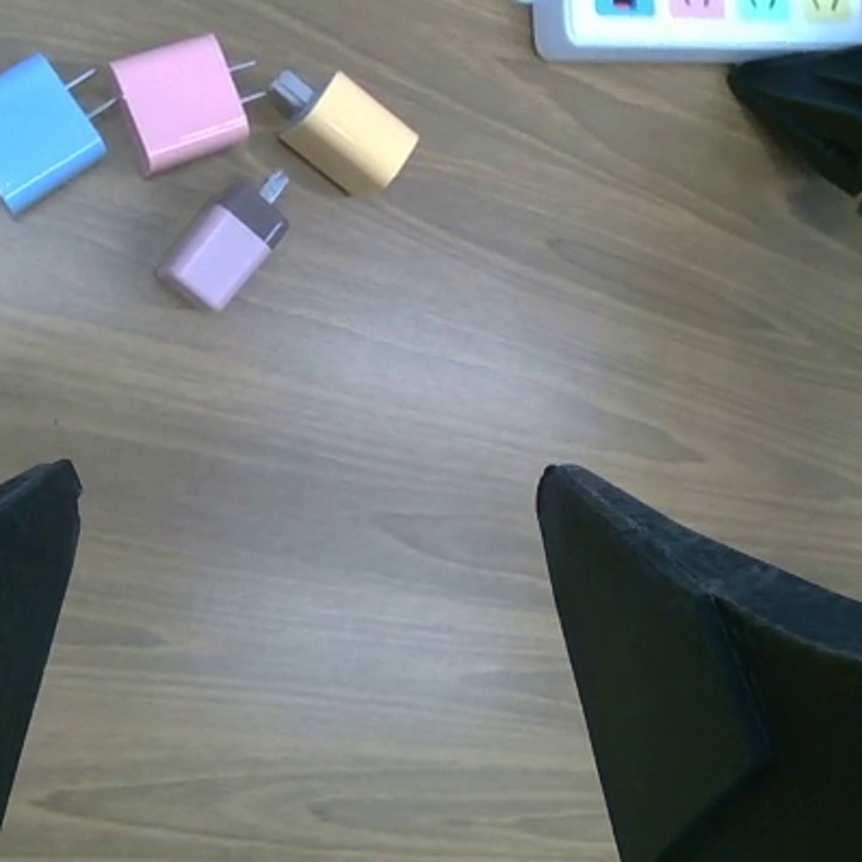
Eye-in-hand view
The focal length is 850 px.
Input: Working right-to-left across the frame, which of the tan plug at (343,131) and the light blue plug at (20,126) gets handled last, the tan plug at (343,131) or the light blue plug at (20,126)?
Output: The light blue plug.
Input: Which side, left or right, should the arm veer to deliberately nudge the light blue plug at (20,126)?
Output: Left.
